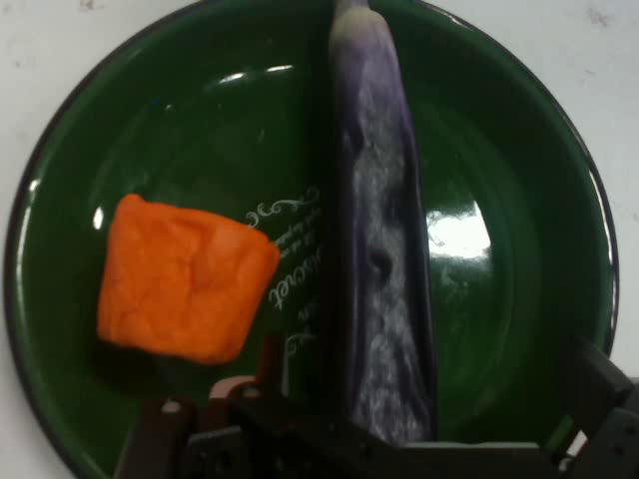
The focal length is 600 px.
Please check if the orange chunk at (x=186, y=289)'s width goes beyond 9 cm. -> No.
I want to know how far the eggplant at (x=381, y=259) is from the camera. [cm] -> 20.6 cm.
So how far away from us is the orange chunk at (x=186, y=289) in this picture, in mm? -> 190 mm.
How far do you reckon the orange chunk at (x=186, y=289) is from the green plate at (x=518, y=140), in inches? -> 6.0 in.
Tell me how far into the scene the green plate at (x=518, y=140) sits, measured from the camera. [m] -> 0.254 m.
